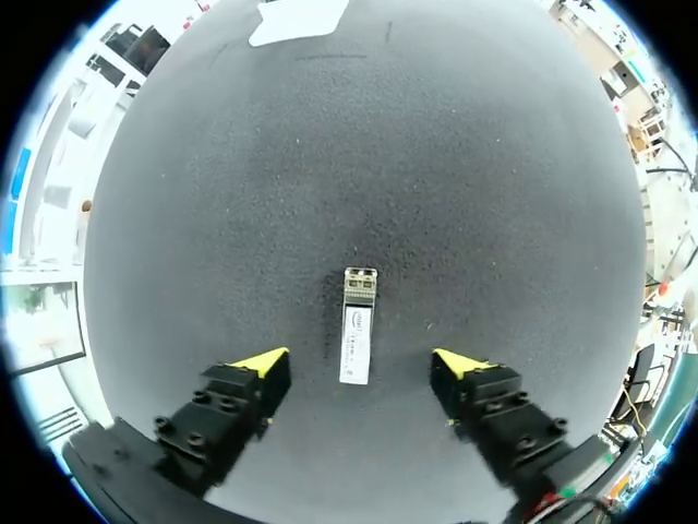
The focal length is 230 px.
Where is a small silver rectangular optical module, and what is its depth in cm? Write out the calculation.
Position in the image: (360, 278)
Edges: (343, 325), (371, 327)
Size in the image = √((371 − 343)² + (327 − 325)²) = 28 px
Actual size ≈ 1.3 cm
Depth = focal length × actual size / size in the image = 230 × 1.3 / 28 = 10.7 cm
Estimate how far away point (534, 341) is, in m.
0.10
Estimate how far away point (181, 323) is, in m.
0.11
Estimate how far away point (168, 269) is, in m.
0.11
